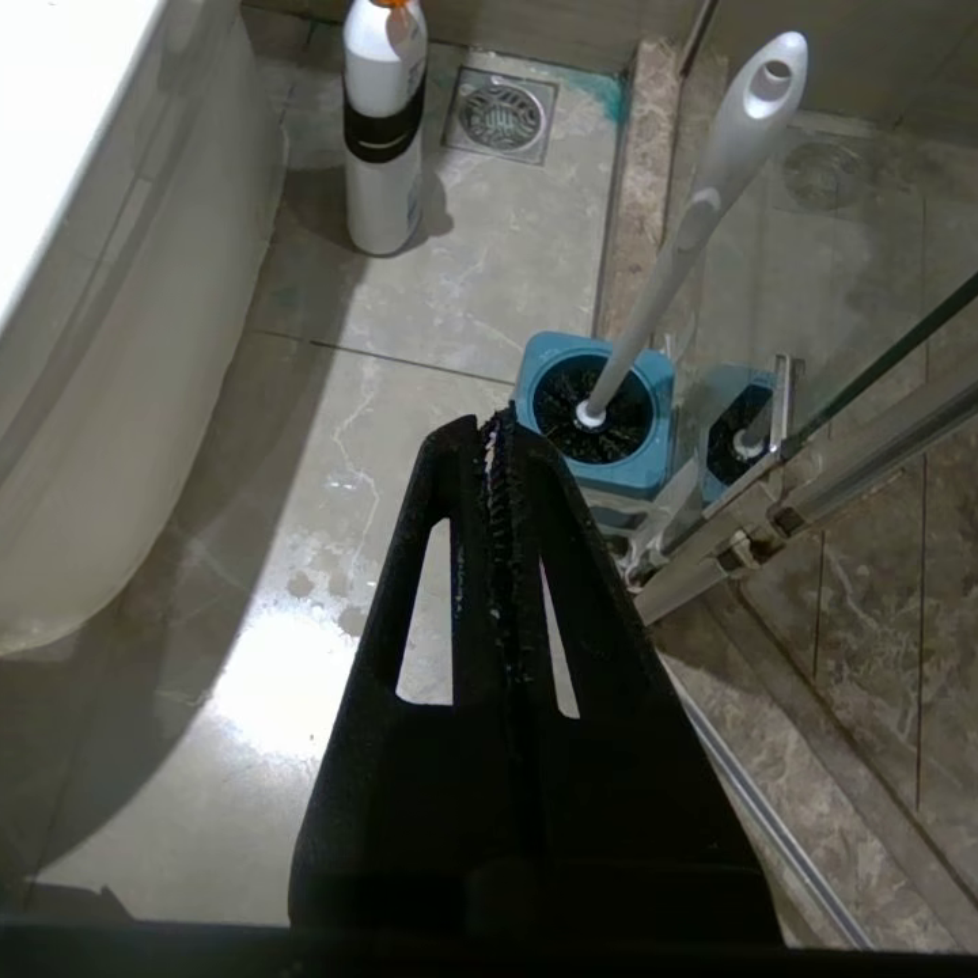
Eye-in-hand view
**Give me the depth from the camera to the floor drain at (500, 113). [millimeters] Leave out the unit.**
862

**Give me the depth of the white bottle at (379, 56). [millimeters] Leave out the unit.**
592

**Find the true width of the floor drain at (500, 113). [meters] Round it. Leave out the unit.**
0.09

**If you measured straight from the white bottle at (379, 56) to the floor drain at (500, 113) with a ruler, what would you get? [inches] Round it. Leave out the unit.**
12

